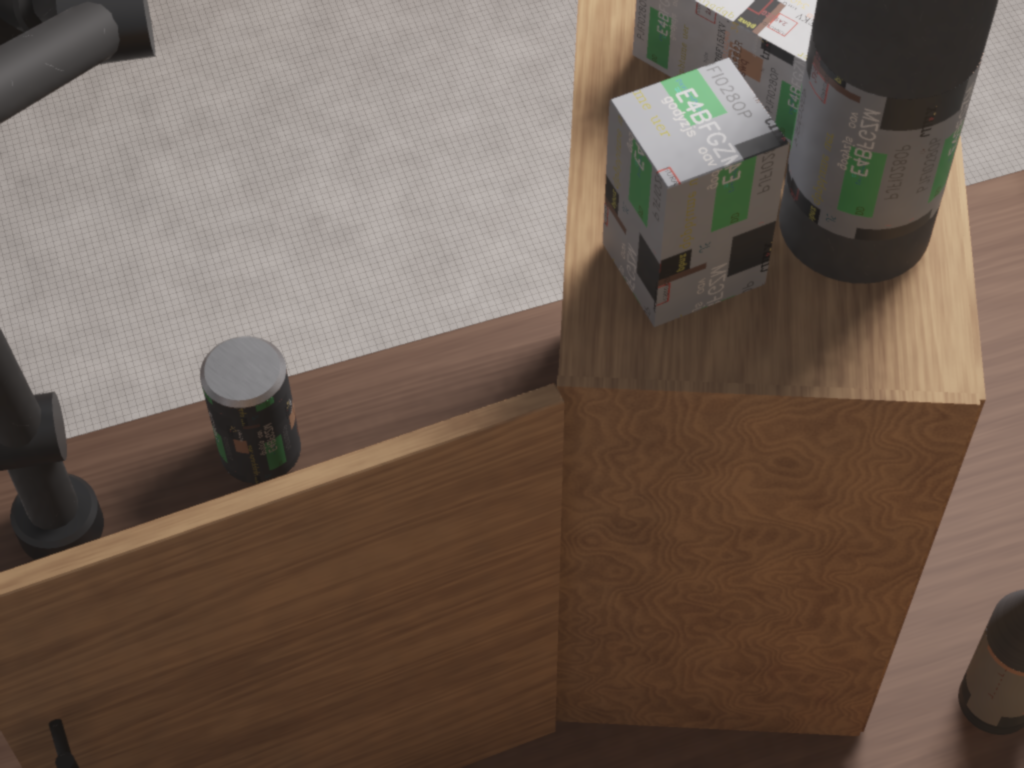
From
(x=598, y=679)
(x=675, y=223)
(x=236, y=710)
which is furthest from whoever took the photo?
(x=598, y=679)

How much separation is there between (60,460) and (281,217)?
4.166 feet

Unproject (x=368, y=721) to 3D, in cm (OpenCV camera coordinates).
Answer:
(-9.6, 22.5, 127.2)

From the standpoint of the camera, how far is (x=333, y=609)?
1.127 m

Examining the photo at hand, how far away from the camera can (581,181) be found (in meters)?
1.124

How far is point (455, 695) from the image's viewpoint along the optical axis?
1293 mm

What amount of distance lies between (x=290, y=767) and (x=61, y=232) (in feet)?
4.886

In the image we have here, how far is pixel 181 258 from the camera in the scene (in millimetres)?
2591

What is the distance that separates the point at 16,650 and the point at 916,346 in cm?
51.9

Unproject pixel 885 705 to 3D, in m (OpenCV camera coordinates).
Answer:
(0.280, 0.241, 1.428)

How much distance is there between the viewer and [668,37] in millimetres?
1143

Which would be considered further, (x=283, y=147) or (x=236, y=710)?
(x=283, y=147)

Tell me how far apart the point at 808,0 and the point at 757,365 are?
0.221 meters

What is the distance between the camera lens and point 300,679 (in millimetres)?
1184

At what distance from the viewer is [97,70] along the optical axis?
2.782 metres

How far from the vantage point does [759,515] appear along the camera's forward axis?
3.770 feet

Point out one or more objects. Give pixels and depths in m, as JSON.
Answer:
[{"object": "can", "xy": [251, 409], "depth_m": 1.442}]

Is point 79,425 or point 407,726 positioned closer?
point 407,726
